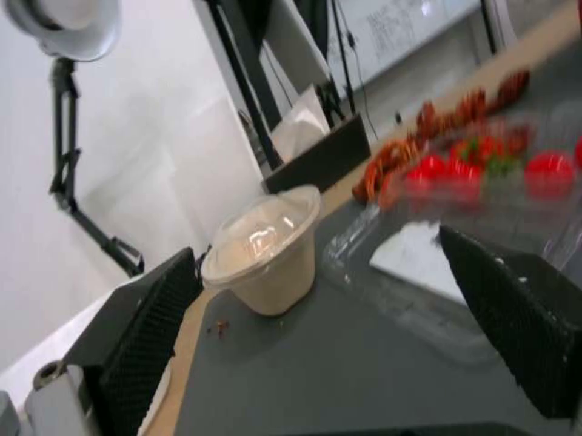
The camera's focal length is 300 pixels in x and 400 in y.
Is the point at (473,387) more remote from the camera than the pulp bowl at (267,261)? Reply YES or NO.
NO
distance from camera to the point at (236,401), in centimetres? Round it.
Roughly 24 cm.
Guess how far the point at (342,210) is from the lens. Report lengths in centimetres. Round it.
That's 46 cm.
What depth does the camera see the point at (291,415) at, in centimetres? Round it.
Close to 20 cm.
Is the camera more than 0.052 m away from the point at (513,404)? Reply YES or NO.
YES
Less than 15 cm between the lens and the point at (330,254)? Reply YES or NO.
NO
